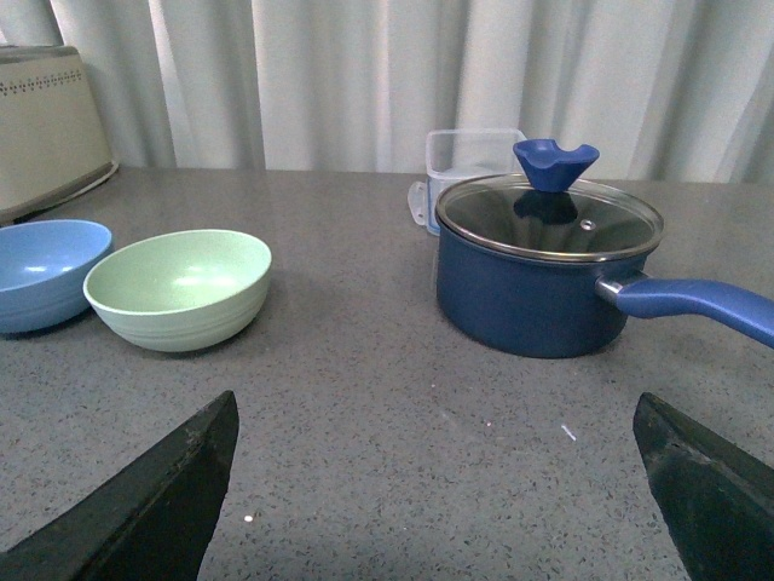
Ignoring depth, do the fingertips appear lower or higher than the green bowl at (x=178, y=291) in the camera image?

lower

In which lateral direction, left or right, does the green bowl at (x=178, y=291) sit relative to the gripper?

left

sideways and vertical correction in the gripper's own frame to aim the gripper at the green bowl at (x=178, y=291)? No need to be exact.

left: 19 centimetres, down: 14 centimetres

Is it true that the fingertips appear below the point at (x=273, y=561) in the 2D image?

no

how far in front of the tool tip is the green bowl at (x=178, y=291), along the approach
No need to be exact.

roughly 29 centimetres

